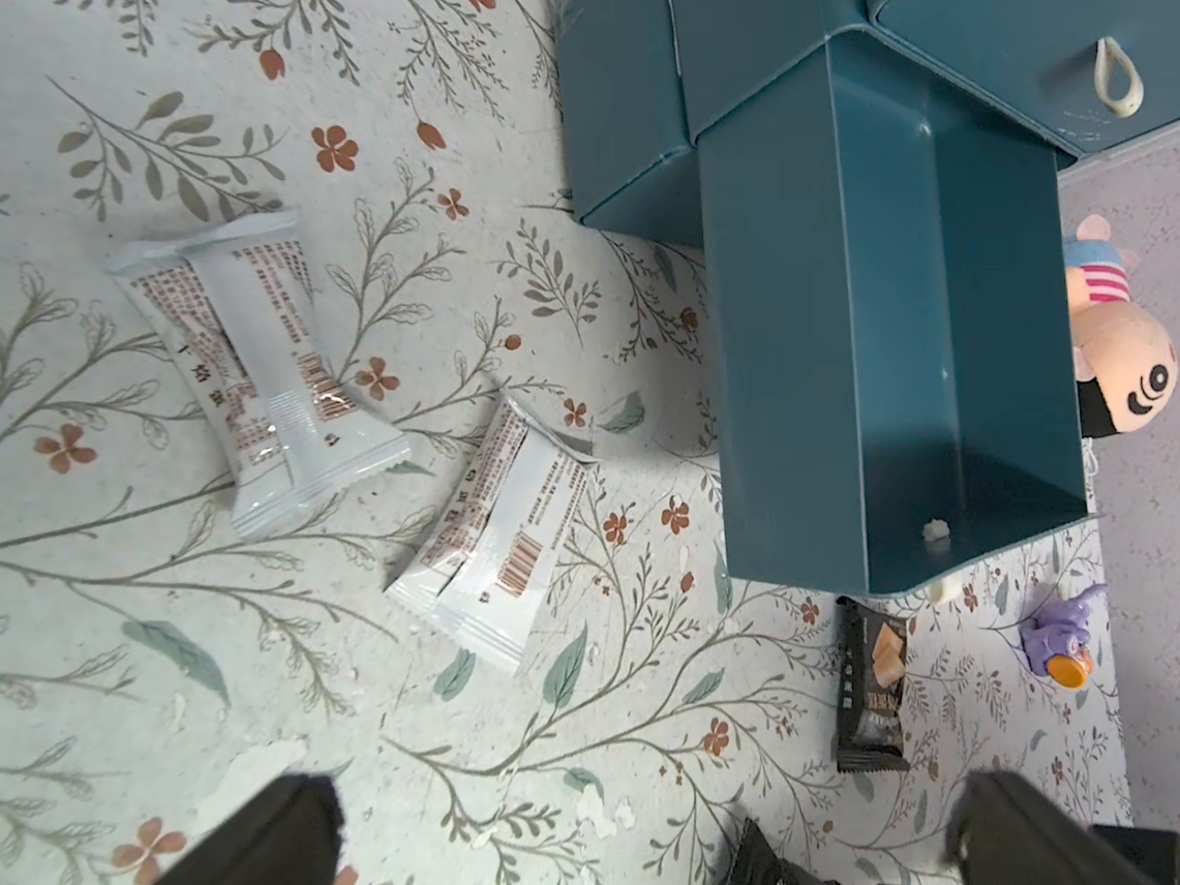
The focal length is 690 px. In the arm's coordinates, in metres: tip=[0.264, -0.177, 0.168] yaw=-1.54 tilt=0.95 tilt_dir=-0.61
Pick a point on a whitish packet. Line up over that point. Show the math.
Whitish packet: pixel (476, 580)
Going straight down, the gripper lands at: (327, 693)
Error right in the image ≈ 0.040 m
Error up in the image ≈ 0.033 m
Image right, in the arm's axes = (cos(yaw), sin(yaw)) = (cos(-1.54), sin(-1.54)) = (0.031, -1.000)
Image up, in the arm's axes = (-sin(yaw), cos(yaw)) = (1.000, 0.031)
Move = error right × image right + error up × image up = 0.040 × (0.031, -1.000) + 0.033 × (1.000, 0.031) = (0.034, -0.039) m
Target = tip + move = (0.264, -0.177) + (0.034, -0.039) = (0.298, -0.216) m
Distance to move = √(0.034² + (-0.039)²) = 0.052 m
Already lined up (within 0.02 m)? 0.052 ≥ 0.02, so no
